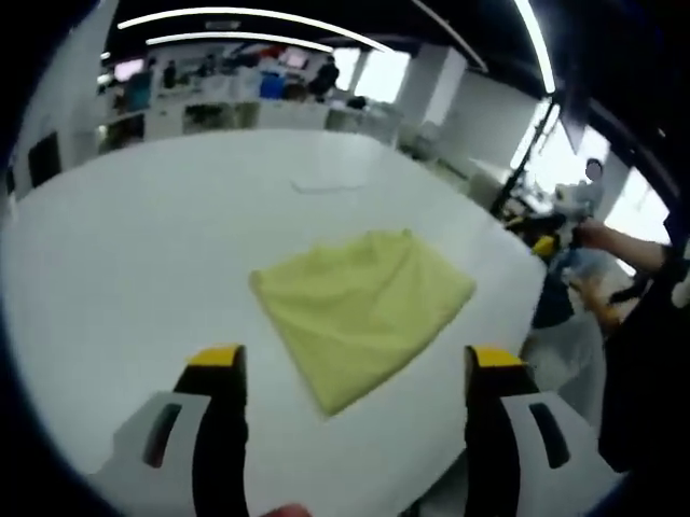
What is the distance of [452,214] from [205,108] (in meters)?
4.621

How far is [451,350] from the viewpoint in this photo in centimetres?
30.6

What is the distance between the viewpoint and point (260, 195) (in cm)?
47.1

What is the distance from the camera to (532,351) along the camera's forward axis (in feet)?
1.091

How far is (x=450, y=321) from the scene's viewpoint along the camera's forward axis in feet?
1.146

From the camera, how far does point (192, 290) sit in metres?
0.257

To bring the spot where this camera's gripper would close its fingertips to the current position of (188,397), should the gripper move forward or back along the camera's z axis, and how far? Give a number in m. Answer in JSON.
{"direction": "back", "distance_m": 0.071}

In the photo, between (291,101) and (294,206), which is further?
(291,101)

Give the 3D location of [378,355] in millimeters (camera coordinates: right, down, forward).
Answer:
(32, 133, 272)

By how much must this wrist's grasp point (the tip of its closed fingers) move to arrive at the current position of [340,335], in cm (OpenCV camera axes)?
(-1.5, 5.5, 15.3)

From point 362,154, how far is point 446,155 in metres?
4.495

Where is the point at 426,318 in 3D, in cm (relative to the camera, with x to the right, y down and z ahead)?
(11.5, 10.4, 34.0)

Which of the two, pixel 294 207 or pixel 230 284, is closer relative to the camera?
pixel 230 284

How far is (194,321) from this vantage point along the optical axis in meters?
0.227

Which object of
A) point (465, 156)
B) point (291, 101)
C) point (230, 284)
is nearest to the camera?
point (230, 284)

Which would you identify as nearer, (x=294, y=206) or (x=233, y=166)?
(x=294, y=206)

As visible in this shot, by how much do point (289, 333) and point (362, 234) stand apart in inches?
10.44

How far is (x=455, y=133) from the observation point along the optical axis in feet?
13.747

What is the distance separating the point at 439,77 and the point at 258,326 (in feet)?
15.399

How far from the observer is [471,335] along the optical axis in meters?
0.338

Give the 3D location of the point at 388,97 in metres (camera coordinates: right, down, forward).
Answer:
(0.778, -3.461, 4.239)

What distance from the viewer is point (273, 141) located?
2.513ft

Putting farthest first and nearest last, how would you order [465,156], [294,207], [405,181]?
[465,156]
[405,181]
[294,207]

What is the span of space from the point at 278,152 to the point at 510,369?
2.625 feet

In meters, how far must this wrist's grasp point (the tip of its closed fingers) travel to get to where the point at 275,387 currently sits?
0.152

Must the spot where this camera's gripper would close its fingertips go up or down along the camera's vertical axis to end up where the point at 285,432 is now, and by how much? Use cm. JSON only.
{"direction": "down", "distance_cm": 13.2}

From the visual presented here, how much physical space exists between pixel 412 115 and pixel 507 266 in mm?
4240
